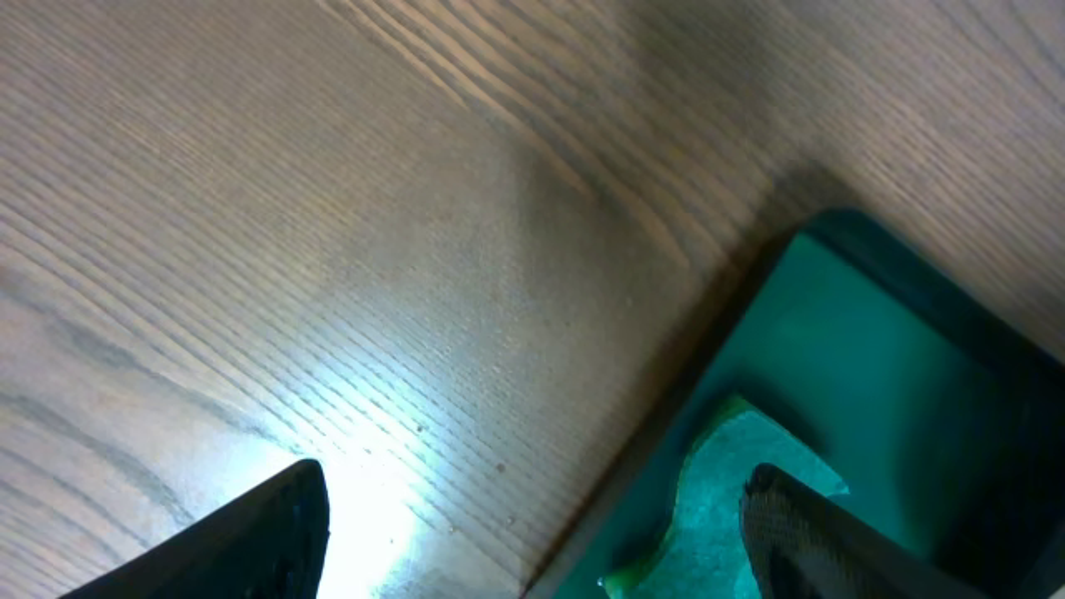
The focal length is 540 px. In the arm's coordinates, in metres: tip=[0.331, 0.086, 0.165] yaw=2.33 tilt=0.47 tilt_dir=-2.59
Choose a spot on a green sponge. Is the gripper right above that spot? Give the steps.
Green sponge: at (696, 566)
Going straight down, the gripper lands at: (496, 367)
Offset right in the picture ≈ 0.094 m
Offset up in the picture ≈ -0.091 m
Picture right, in the arm's axes = (cos(yaw), sin(yaw)) = (cos(2.33), sin(2.33)) = (-0.688, 0.725)
Picture up, in the arm's axes = (-sin(yaw), cos(yaw)) = (-0.725, -0.688)
Move = offset right * picture right + offset up * picture up = 0.094 * (-0.688, 0.725) + (-0.091) * (-0.725, -0.688) = (0.001, 0.131) m
Goal = tip + move = (0.331, 0.086) + (0.001, 0.131) = (0.332, 0.217) m
Distance to move = sqrt(0.001^2 + 0.131^2) = 0.131 m
Lined up (within 0.02 m)? 0.131 >= 0.02, so no
